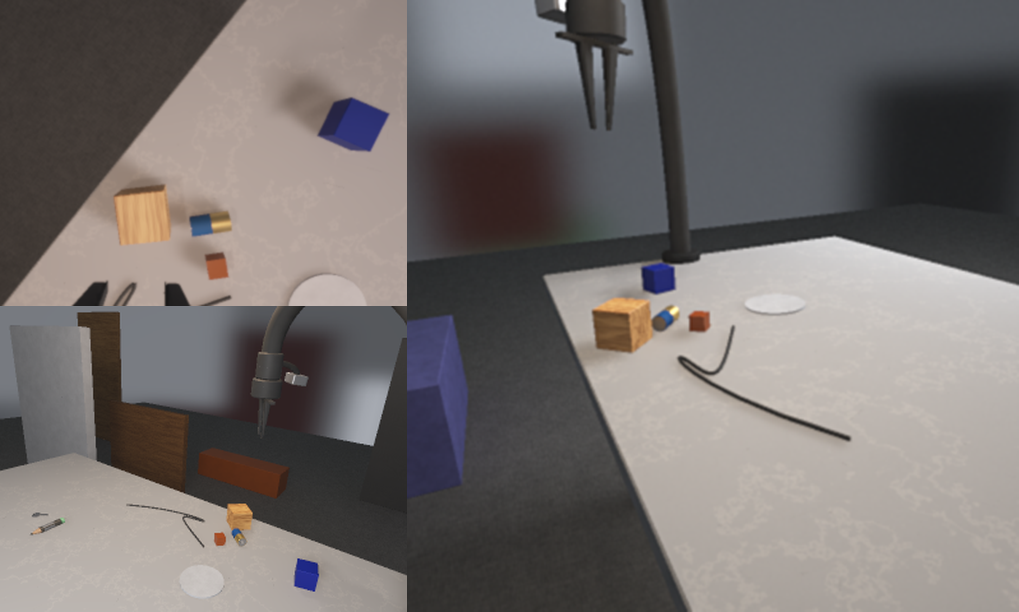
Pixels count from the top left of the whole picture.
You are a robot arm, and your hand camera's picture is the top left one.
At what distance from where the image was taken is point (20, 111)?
1.021 metres

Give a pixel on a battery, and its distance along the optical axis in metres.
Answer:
(210, 223), 0.407 metres

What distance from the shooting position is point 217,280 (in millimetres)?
436

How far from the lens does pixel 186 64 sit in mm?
1057

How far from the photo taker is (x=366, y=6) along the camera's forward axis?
1.440 feet

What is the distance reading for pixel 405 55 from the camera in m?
0.444

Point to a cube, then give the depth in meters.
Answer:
[142, 215], 0.368 meters

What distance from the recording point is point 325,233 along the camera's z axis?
1.458 ft
